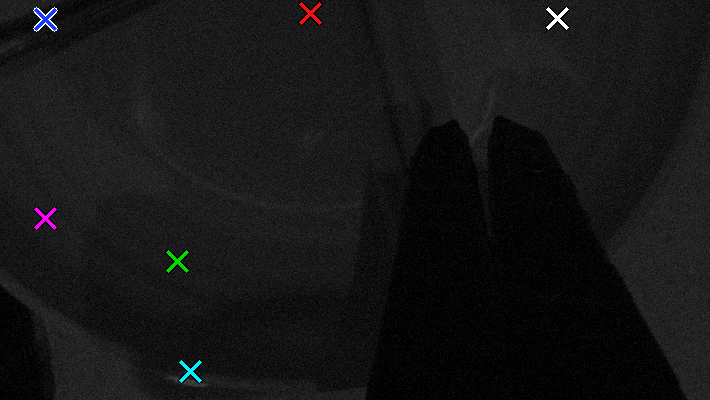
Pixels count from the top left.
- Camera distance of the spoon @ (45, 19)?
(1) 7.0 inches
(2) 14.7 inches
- (1) 7.0 inches
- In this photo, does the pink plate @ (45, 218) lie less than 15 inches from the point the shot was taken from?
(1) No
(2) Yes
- (2) Yes
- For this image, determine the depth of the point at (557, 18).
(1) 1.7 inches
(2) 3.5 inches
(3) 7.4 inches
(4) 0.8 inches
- (3) 7.4 inches
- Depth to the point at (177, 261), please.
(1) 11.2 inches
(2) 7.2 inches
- (2) 7.2 inches
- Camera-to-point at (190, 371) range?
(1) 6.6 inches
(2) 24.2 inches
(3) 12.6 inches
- (1) 6.6 inches
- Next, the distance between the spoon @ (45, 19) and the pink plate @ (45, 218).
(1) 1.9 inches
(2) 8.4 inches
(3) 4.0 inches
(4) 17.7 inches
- (1) 1.9 inches
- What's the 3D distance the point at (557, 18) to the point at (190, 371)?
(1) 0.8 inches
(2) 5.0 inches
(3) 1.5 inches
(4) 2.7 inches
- (2) 5.0 inches
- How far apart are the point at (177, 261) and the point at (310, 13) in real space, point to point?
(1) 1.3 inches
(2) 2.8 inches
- (2) 2.8 inches
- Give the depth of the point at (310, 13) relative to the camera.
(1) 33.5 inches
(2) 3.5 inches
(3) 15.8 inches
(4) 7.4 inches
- (4) 7.4 inches
